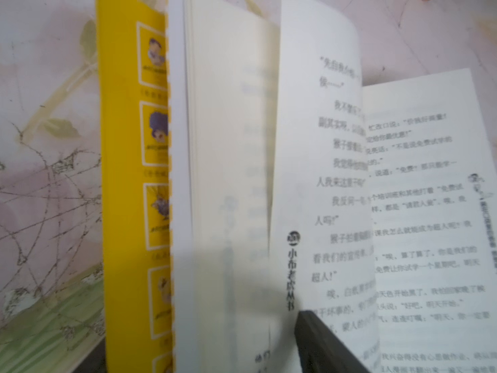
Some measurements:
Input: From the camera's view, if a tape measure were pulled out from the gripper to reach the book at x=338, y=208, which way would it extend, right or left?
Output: Right
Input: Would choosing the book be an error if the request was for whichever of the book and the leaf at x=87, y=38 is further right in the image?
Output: No
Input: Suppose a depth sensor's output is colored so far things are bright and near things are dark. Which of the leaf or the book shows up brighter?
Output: The leaf
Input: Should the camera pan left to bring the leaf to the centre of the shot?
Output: Yes
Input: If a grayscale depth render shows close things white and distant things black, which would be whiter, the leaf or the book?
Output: The book
